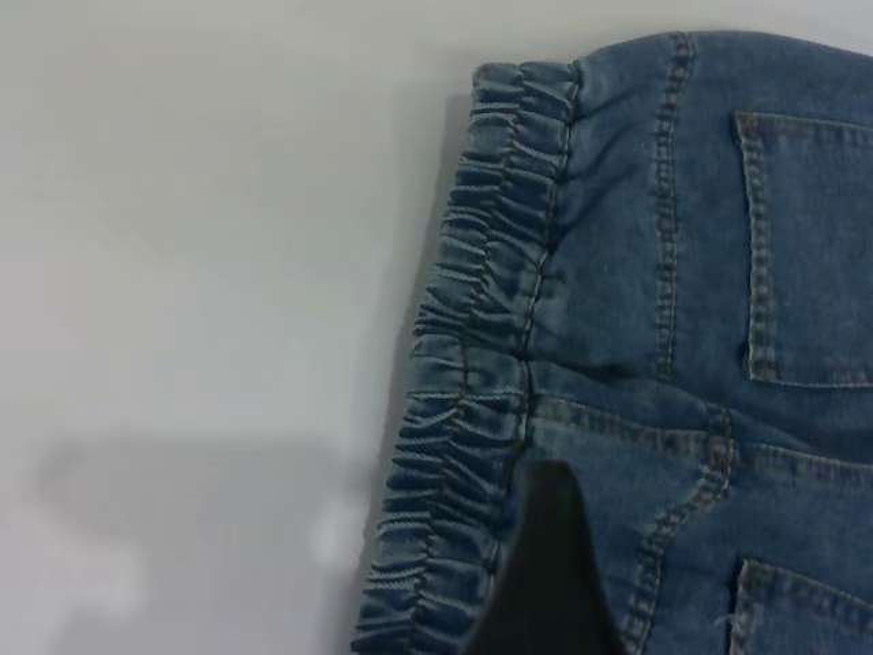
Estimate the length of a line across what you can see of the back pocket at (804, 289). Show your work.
Physical size ≈ 11.7 cm
Opposite edges: (804, 119), (804, 385)
Size in pixels = 385 - 119 = 266 px
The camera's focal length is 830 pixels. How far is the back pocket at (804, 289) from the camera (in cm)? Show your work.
Depth = focal length × physical size / size in pixels = 830 × 11.7 / 266 = 36.5 cm
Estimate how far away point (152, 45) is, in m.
0.302
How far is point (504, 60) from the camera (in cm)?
34.2
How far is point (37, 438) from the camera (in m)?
0.264
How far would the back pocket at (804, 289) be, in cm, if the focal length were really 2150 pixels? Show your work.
Depth = focal length × physical size / size in pixels = 2150 × 11.7 / 266 = 94.6 cm
